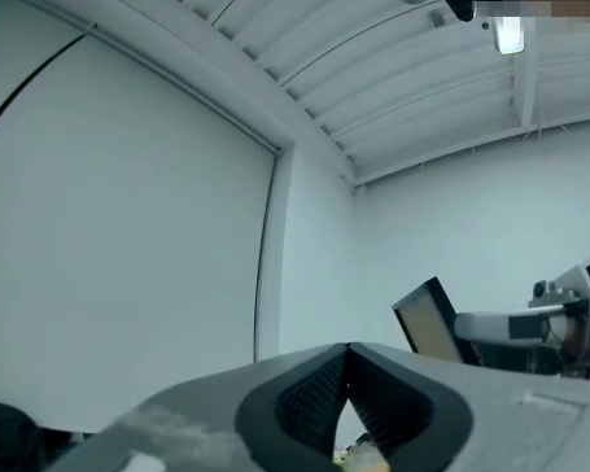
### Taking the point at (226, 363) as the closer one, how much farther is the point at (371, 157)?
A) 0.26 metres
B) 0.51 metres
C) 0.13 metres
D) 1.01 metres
D) 1.01 metres

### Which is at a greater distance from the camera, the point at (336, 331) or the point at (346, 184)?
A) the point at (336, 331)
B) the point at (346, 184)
B) the point at (346, 184)

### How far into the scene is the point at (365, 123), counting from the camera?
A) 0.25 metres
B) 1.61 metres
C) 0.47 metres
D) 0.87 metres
B) 1.61 metres

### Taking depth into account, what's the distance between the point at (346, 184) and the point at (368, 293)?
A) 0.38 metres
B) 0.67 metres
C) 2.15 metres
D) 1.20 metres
D) 1.20 metres

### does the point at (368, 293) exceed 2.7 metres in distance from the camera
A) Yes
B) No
B) No

